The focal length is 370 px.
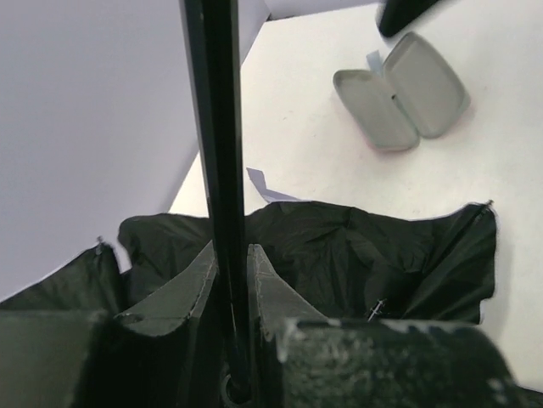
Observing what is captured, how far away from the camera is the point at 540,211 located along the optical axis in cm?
42.4

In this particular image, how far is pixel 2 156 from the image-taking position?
1.477ft

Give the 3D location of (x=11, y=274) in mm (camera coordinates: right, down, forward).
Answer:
(-357, 96, 478)

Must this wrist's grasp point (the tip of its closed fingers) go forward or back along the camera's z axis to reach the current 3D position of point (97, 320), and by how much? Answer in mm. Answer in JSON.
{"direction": "back", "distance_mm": 116}

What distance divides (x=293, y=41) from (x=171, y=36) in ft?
0.835

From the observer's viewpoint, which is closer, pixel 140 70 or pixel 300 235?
pixel 300 235

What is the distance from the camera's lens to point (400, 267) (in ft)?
1.327

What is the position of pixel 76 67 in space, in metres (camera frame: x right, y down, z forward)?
(-0.283, -0.198, 0.516)

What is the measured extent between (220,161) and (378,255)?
37.2cm

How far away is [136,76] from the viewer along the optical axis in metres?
0.601

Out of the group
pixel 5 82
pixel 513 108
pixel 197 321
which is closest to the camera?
pixel 197 321

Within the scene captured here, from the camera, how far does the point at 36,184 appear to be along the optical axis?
491 mm

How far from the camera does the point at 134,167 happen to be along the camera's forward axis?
0.625 metres

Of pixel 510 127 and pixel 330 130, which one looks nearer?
pixel 510 127

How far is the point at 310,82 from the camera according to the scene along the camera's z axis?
0.687 meters

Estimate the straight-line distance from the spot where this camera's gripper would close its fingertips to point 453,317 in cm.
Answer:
29.1

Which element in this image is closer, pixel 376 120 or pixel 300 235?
pixel 300 235

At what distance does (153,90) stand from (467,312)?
0.568m

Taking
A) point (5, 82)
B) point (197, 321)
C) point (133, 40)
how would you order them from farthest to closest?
point (133, 40), point (5, 82), point (197, 321)

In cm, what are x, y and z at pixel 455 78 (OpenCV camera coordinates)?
(25.2, -17.2, 51.9)

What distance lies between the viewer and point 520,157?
461 mm

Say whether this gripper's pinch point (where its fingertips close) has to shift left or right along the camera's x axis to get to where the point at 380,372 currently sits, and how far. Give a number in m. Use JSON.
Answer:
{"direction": "right", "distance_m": 0.023}

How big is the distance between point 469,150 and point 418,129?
74 millimetres

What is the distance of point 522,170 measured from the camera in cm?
45.3

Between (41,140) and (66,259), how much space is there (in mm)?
181

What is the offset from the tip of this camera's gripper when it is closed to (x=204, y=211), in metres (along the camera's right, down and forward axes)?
(-0.105, -0.006, 0.502)

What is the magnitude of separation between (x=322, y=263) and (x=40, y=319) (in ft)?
1.382
